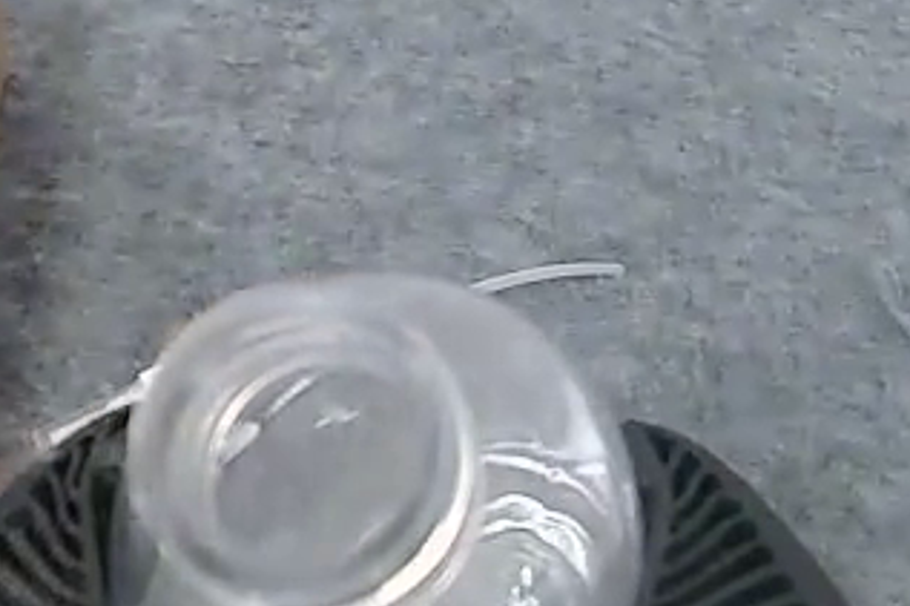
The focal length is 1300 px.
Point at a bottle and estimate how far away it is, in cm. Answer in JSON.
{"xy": [377, 555], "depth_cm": 10.7}
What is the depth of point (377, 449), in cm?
11.0
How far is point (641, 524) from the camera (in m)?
0.110
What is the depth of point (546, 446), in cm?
11.2
